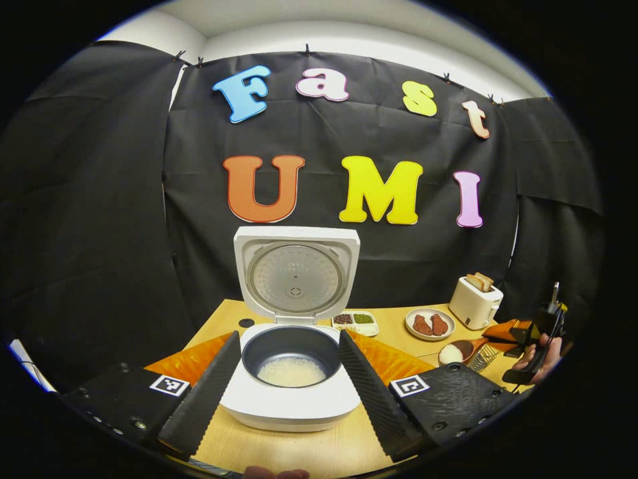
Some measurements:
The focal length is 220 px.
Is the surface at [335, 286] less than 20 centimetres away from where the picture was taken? nope
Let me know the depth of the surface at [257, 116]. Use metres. 0.702 metres
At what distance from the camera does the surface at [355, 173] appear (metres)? 0.771 metres
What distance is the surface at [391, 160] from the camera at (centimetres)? 75.2 centimetres
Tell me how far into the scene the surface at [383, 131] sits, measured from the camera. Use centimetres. 72.1 centimetres
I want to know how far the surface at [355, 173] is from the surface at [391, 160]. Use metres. 0.162 metres
